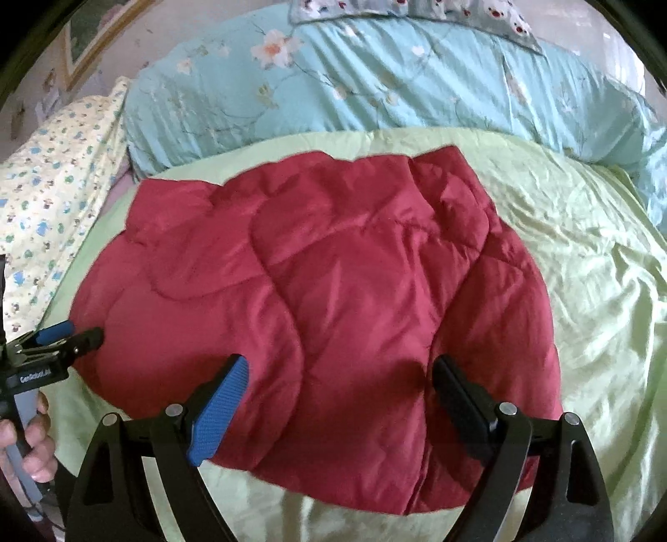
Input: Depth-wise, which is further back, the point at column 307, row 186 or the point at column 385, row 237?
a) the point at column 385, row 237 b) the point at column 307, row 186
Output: b) the point at column 307, row 186
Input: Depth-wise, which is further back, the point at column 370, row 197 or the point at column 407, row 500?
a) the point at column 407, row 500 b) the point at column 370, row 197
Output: b) the point at column 370, row 197
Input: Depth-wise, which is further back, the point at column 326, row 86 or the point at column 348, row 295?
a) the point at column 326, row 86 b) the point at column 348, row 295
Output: a) the point at column 326, row 86
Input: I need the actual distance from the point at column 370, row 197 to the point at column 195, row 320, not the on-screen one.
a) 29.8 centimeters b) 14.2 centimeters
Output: b) 14.2 centimeters
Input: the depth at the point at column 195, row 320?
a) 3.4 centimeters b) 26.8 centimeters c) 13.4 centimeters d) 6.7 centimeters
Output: c) 13.4 centimeters
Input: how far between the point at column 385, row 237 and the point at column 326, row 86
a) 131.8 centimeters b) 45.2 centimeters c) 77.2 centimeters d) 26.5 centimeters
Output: b) 45.2 centimeters
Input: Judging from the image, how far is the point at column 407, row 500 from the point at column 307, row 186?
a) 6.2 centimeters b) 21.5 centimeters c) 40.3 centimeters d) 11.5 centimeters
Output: b) 21.5 centimeters
